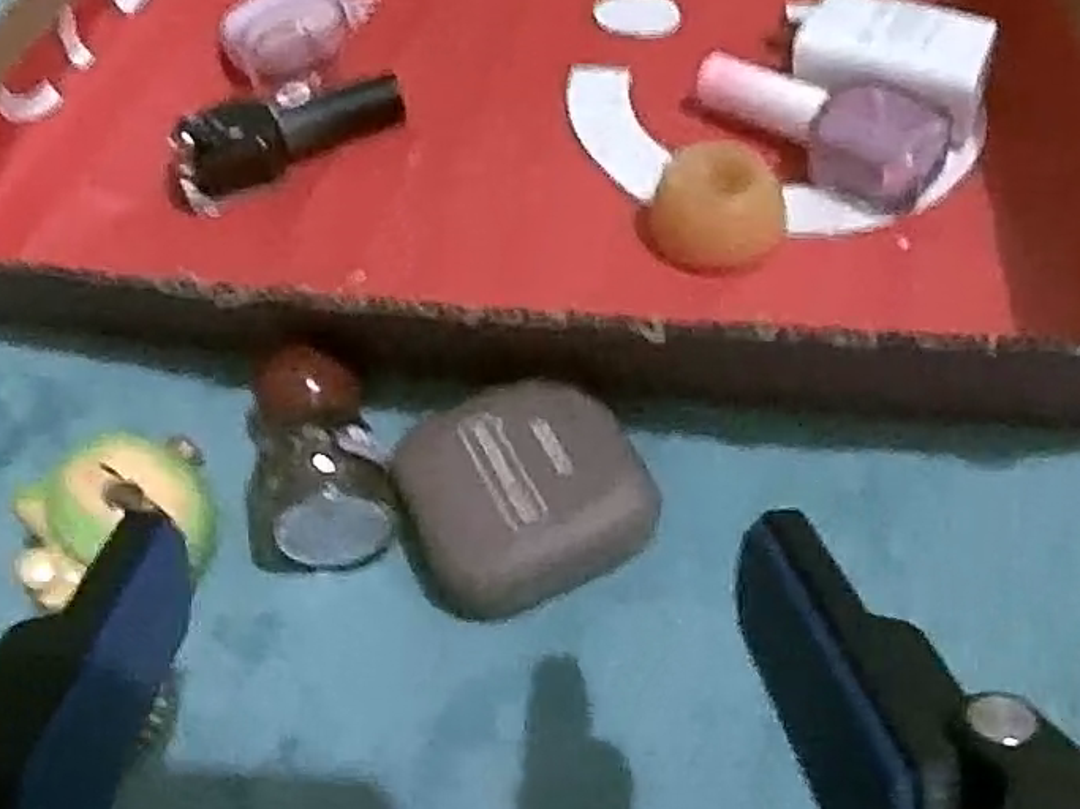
[request] Assuming grippers parked at each side edge of the image and the closer one picks things up, will the right gripper pick up the cardboard tray seen at (x=769, y=354)?
[reply] Yes.
[request] If this photo were printed mirror-reversed across a two-page spread, which page would the white box seen at (x=905, y=43) be on, left or right?
[reply] Left.
[request] Does moving the pink polish bottle seen at (x=848, y=127) a short way to the right in the image take it farther from the black polish bottle seen at (x=282, y=131)?
[reply] Yes.
